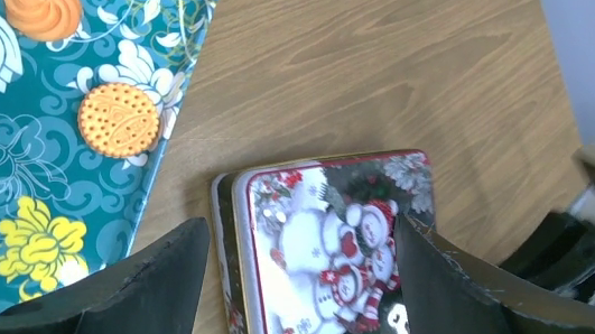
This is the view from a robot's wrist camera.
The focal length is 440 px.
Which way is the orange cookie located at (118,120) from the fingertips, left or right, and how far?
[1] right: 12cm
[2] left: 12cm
2
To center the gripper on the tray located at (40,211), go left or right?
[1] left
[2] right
1
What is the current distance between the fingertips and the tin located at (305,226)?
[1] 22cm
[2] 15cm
2
